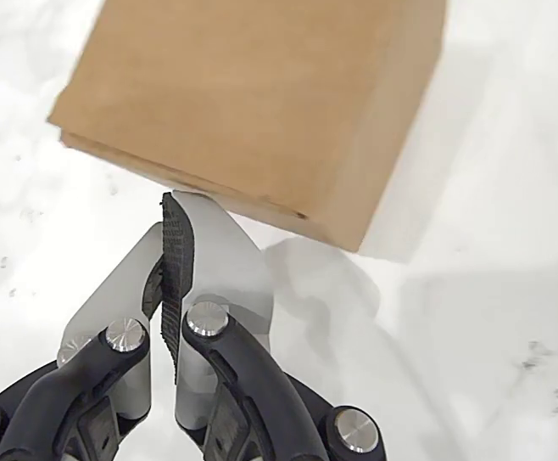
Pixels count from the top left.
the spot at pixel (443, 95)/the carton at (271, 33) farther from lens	the spot at pixel (443, 95)
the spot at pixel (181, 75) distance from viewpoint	10 cm
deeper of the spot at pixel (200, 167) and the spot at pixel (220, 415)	the spot at pixel (200, 167)
